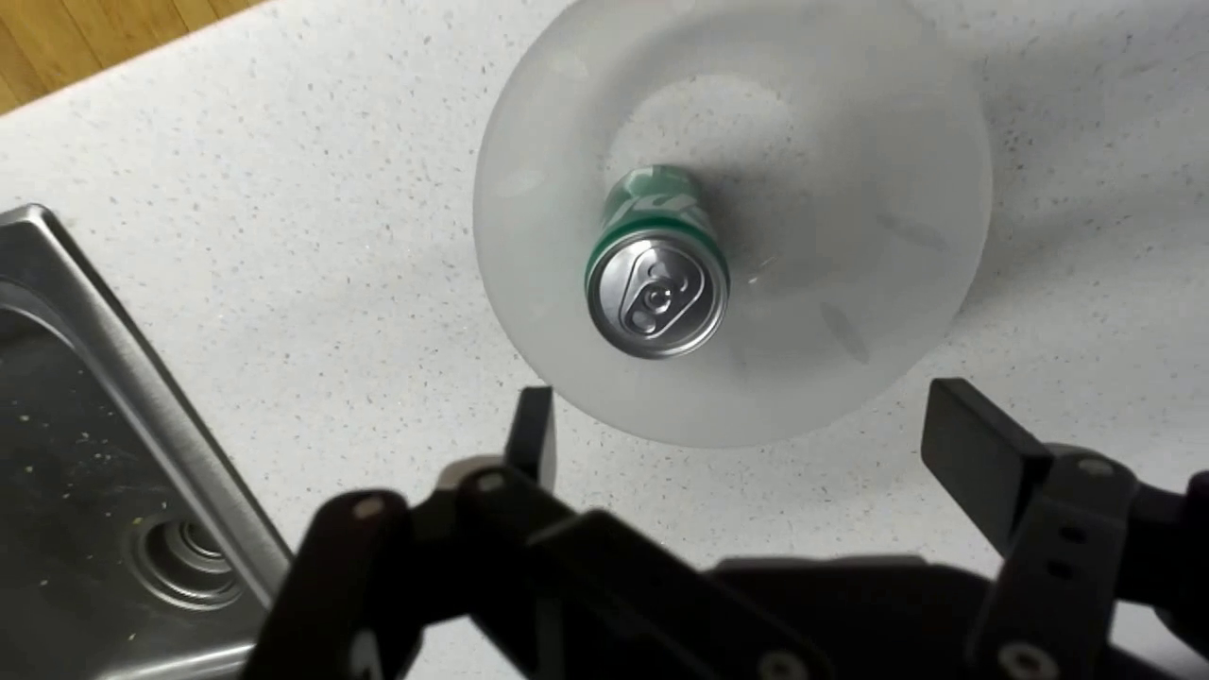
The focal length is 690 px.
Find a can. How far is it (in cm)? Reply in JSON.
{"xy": [656, 277], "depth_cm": 25.5}
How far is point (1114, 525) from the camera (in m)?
0.096
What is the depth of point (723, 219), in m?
0.358
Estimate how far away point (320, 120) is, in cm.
34.8
